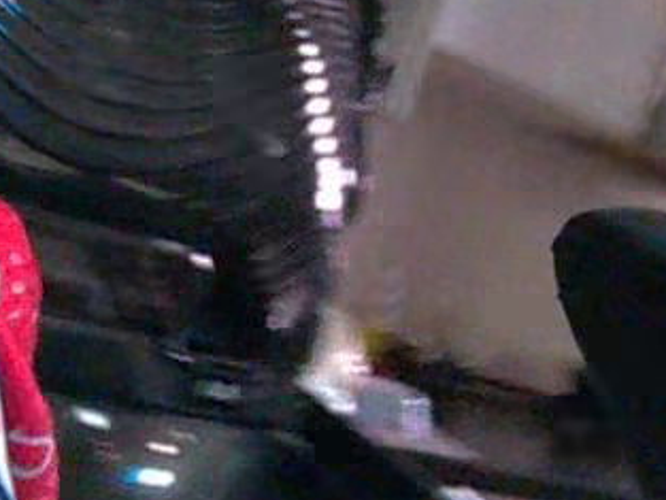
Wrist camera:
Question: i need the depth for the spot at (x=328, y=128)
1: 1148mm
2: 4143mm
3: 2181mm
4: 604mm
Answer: 4

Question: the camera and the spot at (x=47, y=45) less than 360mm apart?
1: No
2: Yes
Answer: 1

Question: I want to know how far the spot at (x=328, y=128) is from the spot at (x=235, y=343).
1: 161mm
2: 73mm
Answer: 1

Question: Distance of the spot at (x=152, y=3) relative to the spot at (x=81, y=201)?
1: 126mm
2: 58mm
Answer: 1

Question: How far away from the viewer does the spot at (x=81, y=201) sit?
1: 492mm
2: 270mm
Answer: 1

